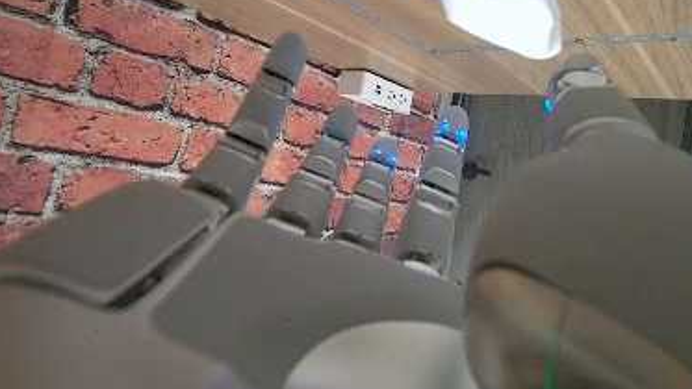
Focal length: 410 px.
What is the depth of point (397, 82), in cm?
78.7
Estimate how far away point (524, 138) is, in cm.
188.8
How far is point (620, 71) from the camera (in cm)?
48.0
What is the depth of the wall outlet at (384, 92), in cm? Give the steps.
Actual size ~ 14.5 cm
Endpoints: (338, 80), (410, 99)
Apparent size = sqrt((410 - 338)**2 + (99 - 80)**2) = 74 px
Depth = focal length * actual size / apparent size = 410 * 14.5 / 74 = 80.3 cm
